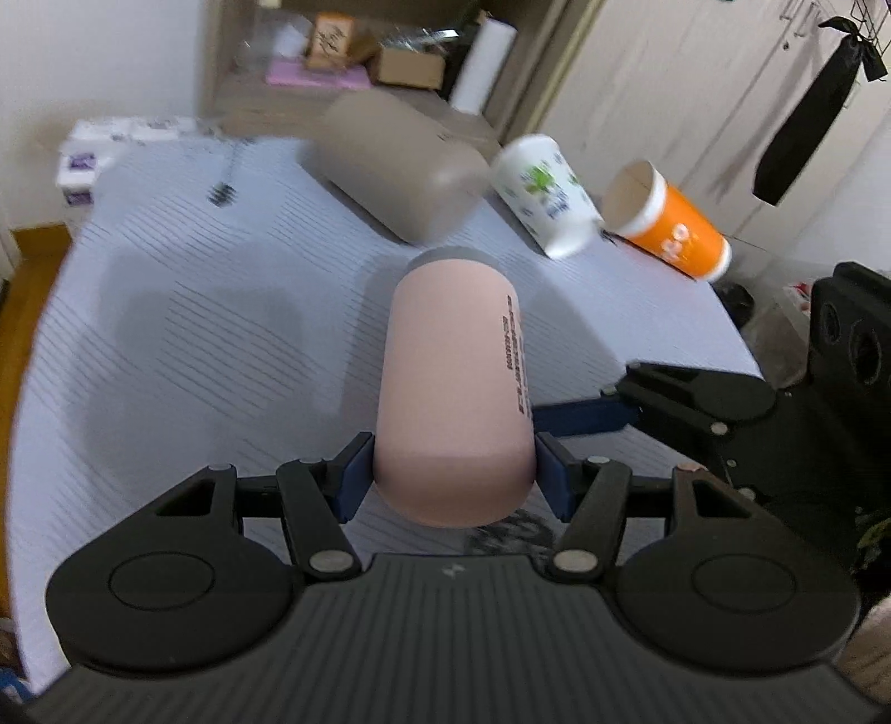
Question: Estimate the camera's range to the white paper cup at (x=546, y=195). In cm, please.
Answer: Roughly 28.8 centimeters.

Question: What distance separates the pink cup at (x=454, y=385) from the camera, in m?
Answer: Roughly 0.140 meters.

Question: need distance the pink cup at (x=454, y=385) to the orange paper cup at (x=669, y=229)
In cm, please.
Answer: Roughly 30.9 centimeters.

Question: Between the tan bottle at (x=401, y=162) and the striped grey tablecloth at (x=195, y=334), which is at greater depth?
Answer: The tan bottle.

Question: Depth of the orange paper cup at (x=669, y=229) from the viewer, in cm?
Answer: Roughly 34.0 centimeters.

